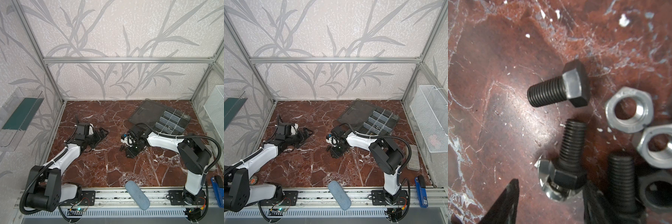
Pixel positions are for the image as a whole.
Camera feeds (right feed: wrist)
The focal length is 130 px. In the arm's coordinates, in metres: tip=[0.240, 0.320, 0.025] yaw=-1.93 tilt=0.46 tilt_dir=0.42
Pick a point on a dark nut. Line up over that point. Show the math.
Dark nut: at (662, 191)
Spot straight below the gripper: (548, 184)
Gap right in the image ≈ 0.072 m
Gap up in the image ≈ 0.007 m, after correcting for the viewing angle (in raw pixels, the point is below the landing spot)
Image right, in the arm's axes = (cos(yaw), sin(yaw)) = (cos(-1.93), sin(-1.93)) = (-0.352, -0.936)
Image up, in the arm's axes = (-sin(yaw), cos(yaw)) = (0.936, -0.352)
Move = gap right × image right + gap up × image up = 0.072 × (-0.352, -0.936) + 0.007 × (0.936, -0.352) = (-0.019, -0.070) m
Goal = tip + move = (0.240, 0.320) + (-0.019, -0.070) = (0.221, 0.250) m
Length of the move = √((-0.019)² + (-0.070)²) = 0.073 m
Lined up to begin with (within 0.02 m)? 0.073 ≥ 0.02, so no
